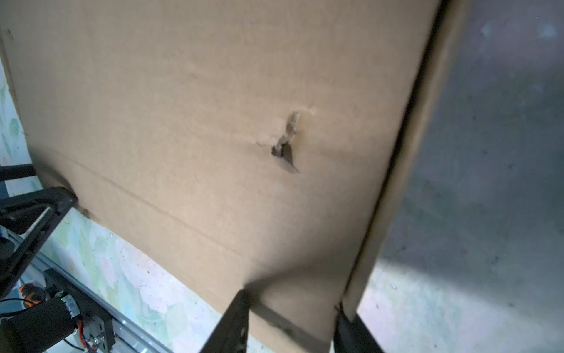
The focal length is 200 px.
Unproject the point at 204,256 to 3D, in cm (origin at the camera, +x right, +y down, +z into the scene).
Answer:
(-4.0, 3.4, 9.9)

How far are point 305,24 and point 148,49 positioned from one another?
0.067m

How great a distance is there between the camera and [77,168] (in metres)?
0.136

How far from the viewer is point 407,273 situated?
111 mm

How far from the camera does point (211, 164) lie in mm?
81

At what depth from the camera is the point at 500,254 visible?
0.093m

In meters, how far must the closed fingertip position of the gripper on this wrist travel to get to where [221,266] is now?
0.034

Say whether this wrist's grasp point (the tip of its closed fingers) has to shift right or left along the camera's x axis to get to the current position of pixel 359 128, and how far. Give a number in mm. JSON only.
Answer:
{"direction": "right", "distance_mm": 21}

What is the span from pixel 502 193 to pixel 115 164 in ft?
0.636

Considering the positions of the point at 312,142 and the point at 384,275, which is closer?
the point at 312,142

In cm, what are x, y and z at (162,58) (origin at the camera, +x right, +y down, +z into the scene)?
(-4.8, -4.6, 7.8)

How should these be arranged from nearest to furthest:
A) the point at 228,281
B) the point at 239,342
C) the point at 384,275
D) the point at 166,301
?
1. the point at 239,342
2. the point at 228,281
3. the point at 384,275
4. the point at 166,301

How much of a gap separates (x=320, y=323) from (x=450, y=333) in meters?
0.083

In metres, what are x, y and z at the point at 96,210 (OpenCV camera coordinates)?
(-0.136, 0.018, 0.143)

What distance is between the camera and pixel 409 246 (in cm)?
10.8

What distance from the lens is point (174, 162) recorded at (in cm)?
9.0

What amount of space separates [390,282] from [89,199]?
0.208 meters

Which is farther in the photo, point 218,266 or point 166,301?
point 166,301

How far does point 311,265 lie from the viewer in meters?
0.078

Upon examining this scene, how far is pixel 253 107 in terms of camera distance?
0.217 ft

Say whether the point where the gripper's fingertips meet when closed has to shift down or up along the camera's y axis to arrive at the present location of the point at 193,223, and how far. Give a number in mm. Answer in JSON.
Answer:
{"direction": "up", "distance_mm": 32}

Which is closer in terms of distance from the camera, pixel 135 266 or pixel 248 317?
pixel 248 317

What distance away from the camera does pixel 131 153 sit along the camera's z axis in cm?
10.2

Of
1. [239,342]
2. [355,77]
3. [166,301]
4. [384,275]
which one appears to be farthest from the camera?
[166,301]

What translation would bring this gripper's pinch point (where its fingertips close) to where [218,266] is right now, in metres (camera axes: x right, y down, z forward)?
(-0.033, -0.013, 0.001)

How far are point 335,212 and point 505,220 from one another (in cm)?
8.5

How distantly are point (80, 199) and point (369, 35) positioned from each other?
0.213 metres
